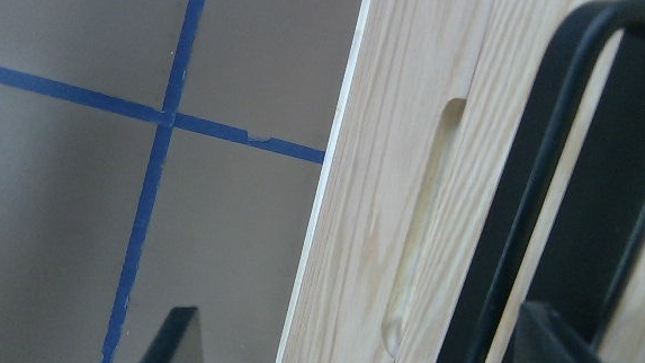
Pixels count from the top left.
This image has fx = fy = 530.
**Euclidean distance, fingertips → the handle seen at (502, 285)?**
4.5cm.

